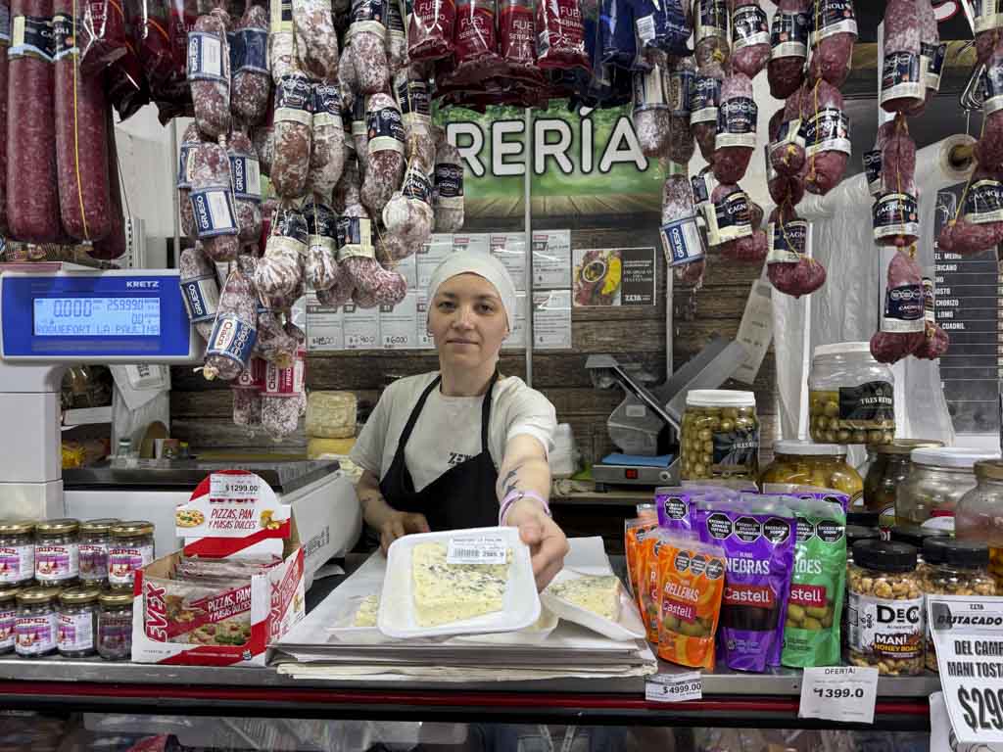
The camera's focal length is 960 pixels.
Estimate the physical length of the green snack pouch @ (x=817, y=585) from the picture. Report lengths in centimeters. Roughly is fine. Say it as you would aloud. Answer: twenty centimetres
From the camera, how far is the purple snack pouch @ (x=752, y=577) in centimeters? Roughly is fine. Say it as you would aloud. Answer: one hundred thirteen centimetres
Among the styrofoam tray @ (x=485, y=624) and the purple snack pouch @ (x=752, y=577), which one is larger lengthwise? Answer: the purple snack pouch
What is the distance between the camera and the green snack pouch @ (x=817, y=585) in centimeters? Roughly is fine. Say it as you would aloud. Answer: one hundred thirteen centimetres
